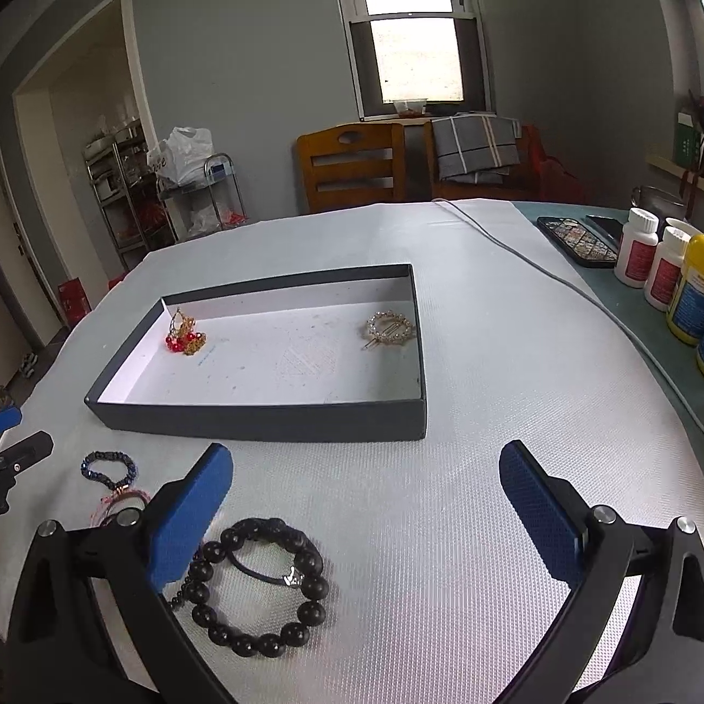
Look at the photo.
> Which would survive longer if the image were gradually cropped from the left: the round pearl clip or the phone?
the phone
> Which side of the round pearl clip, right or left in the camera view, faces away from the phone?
left
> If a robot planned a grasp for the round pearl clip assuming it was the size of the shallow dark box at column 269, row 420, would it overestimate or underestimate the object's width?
overestimate
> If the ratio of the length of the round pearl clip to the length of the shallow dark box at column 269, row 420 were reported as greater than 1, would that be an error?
yes
